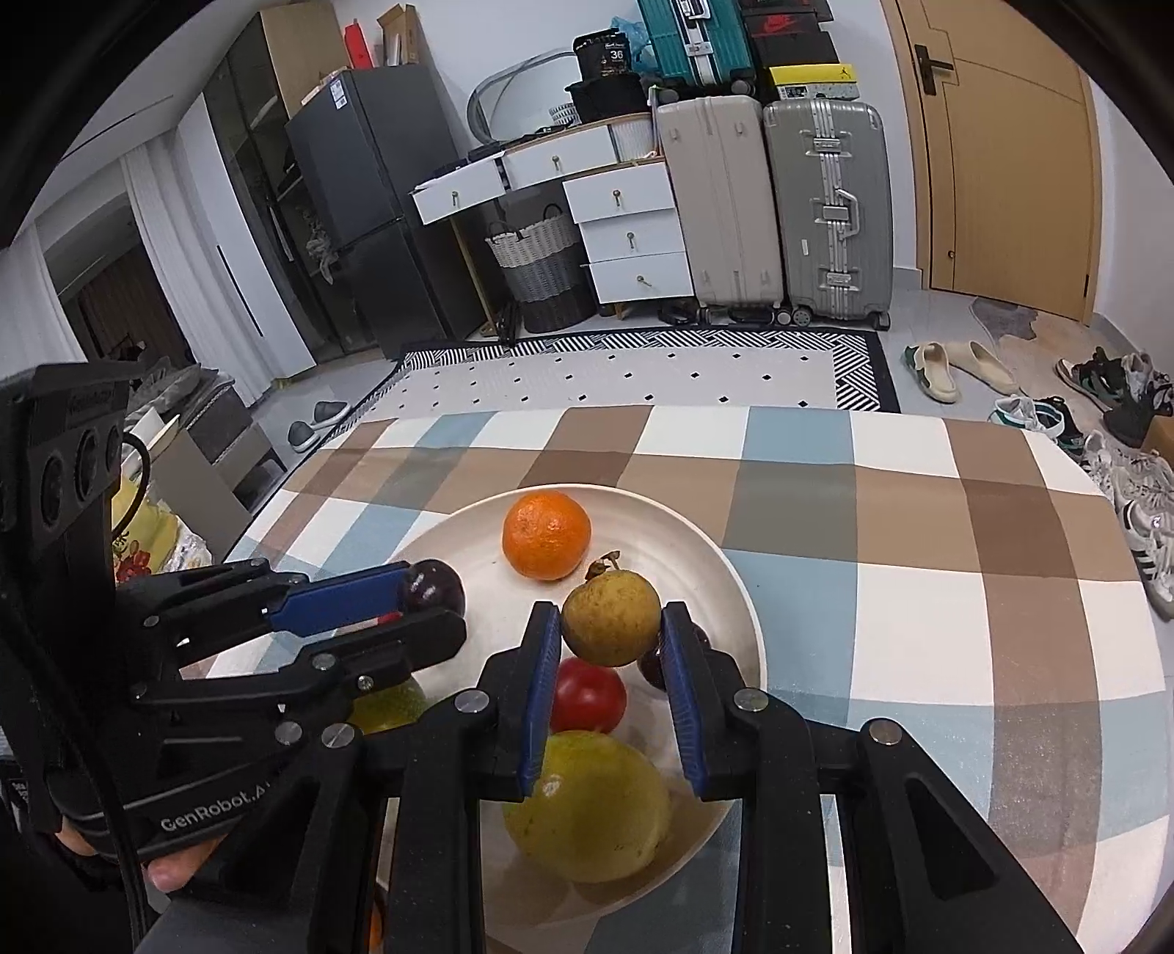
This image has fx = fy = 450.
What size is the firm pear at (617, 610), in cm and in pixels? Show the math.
Real size ≈ 2.9 cm
Endpoints: (575, 655), (647, 580)
Apparent size = √((647 - 575)² + (655 - 580)²) = 104 px
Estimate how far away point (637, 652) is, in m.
0.117
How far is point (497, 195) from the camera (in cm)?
122.0
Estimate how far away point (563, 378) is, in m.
1.327
